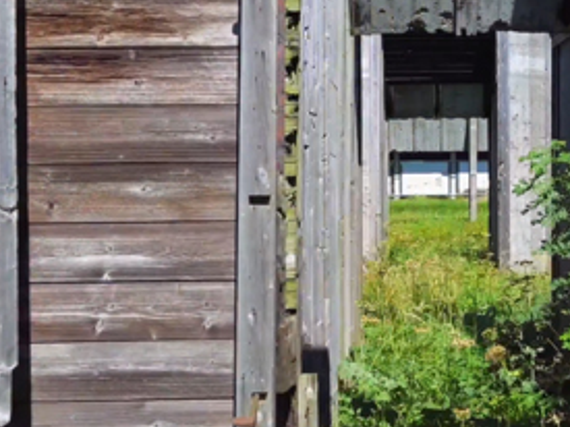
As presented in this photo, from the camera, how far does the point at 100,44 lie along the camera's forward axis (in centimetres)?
384

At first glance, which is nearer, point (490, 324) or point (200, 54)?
point (200, 54)

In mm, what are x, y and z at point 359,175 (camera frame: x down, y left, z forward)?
(-345, -673, 10649)

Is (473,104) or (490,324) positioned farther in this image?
(473,104)

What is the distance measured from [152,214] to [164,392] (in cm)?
57

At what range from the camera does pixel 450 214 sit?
27.9 meters

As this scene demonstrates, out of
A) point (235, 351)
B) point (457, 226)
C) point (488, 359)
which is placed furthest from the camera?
point (457, 226)

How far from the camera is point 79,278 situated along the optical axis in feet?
12.7

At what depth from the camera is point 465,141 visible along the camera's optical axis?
1353 inches

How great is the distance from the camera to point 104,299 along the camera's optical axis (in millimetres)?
3877

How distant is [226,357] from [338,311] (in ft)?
9.51

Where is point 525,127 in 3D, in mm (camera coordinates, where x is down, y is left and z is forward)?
(-923, -2568, 12471)

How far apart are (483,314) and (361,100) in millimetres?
2764

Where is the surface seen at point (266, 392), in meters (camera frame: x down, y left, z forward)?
(0.52, 0.05, 3.48)

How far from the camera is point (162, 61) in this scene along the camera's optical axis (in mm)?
3816

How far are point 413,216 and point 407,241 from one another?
10.3m

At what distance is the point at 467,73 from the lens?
1819 cm

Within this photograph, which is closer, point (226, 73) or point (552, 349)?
point (226, 73)

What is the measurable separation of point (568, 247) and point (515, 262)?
5386 mm

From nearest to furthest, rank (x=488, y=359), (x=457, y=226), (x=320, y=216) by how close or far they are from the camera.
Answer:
(x=320, y=216), (x=488, y=359), (x=457, y=226)

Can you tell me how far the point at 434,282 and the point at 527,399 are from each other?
4.26 m

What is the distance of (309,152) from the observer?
204 inches

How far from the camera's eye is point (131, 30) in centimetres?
382
